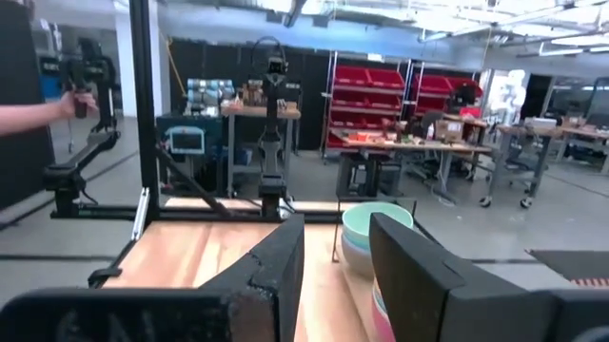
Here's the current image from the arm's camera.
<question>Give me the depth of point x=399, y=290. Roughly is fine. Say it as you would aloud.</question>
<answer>eight centimetres</answer>
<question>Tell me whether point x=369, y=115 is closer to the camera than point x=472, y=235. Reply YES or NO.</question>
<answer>NO</answer>
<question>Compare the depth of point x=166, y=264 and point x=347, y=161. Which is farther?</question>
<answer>point x=347, y=161</answer>
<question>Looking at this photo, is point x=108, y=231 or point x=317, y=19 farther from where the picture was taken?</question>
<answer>point x=317, y=19</answer>
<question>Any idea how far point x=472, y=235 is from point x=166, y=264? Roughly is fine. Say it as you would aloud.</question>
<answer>two hundred ninety-one centimetres</answer>
